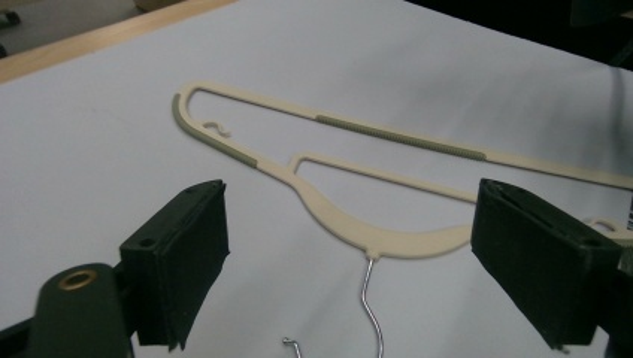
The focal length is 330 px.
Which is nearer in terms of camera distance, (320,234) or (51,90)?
(320,234)

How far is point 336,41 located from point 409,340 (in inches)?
13.41

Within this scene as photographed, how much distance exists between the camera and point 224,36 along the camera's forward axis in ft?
1.275

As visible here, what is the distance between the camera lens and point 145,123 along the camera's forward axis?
0.918 feet

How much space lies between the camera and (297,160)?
0.848 ft

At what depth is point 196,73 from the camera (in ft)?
1.096

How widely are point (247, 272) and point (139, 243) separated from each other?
0.139 metres

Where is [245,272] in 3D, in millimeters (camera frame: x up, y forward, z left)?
(-57, 197, 43)

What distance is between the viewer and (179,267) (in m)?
0.069

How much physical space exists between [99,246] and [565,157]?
36.6 cm

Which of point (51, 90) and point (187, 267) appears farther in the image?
point (51, 90)

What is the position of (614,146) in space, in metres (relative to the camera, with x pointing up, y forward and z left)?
(0.029, 0.290, -0.268)

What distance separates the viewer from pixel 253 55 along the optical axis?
0.362 metres

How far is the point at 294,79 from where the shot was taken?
0.336 m

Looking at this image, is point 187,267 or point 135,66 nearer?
point 187,267

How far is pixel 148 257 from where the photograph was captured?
6.3cm

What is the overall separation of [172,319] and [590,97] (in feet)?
1.433
